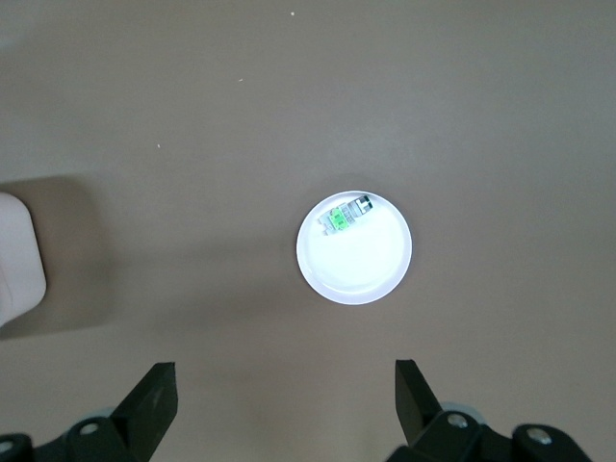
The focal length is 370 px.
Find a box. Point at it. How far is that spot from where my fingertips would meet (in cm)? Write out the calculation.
Where the fingertips would meet: at (285, 368), depth ≈ 16.4 cm
Box: at (18, 258), depth ≈ 55.2 cm
Ahead = object depth - fingertip depth = 55.2 - 16.4 = 38.8 cm
Right of the fingertips ≈ -42.6 cm
Down from the fingertips ≈ -2.1 cm
Straight-line distance = √(ahead² + right² + down²) = √(38.8² + (-42.6)² + (-2.1)²) = 57.7 cm
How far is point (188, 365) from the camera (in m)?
0.64
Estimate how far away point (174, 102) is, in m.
0.59
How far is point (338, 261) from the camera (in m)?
0.62
